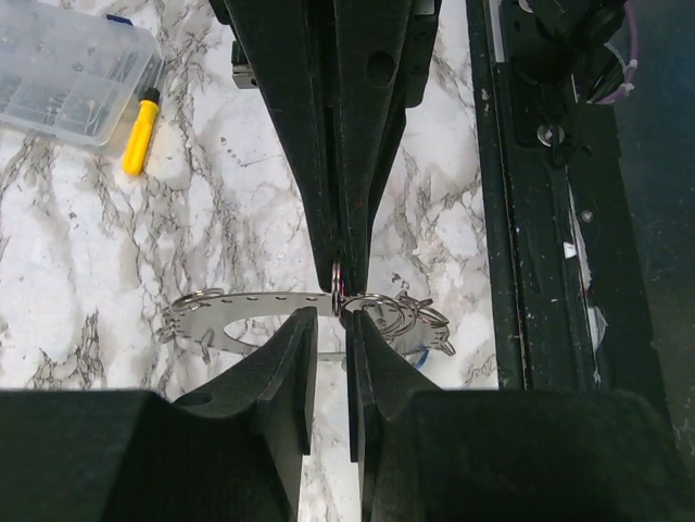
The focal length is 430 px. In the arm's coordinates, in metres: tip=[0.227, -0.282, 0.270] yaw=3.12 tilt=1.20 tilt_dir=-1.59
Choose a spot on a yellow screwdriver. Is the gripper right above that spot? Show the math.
Yellow screwdriver: at (138, 144)
Where the gripper would land: (342, 376)
Offset right in the picture ≈ -0.208 m
Offset up in the picture ≈ 0.225 m
Picture right, in the arm's axes = (cos(yaw), sin(yaw)) = (cos(3.12), sin(3.12)) = (-1.000, 0.022)
Picture up, in the arm's axes = (-sin(yaw), cos(yaw)) = (-0.022, -1.000)
Move = offset right * picture right + offset up * picture up = -0.208 * (-1.000, 0.022) + 0.225 * (-0.022, -1.000) = (0.203, -0.230) m
Target = tip + move = (0.227, -0.282) + (0.203, -0.230) = (0.430, -0.512) m
Length of the move = sqrt(0.203^2 + (-0.230)^2) = 0.307 m
Lined up (within 0.02 m)? 0.307 >= 0.02, so no
